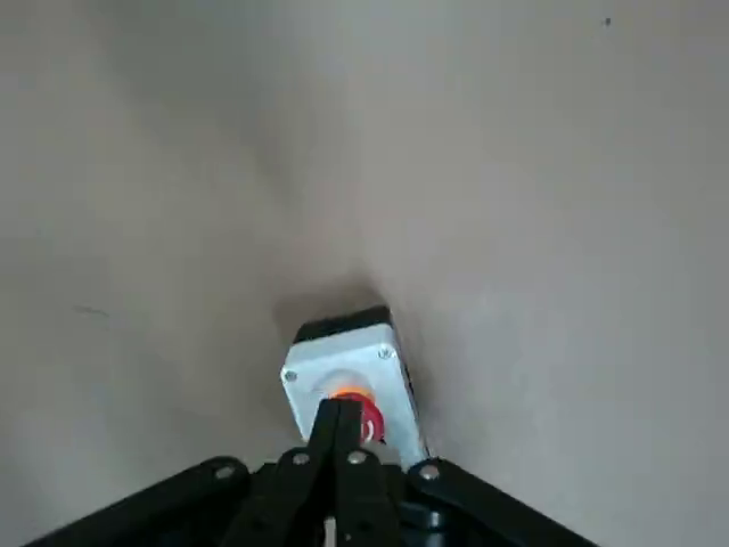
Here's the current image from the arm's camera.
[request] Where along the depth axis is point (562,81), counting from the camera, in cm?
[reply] It's 27.4 cm away.
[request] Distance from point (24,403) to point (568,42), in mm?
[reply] roughly 469 mm
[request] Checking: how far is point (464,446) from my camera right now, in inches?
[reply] About 13.9 in from the camera.
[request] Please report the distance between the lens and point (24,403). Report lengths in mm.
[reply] 346 mm from the camera.
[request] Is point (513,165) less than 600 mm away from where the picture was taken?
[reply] yes
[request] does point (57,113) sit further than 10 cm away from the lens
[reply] yes
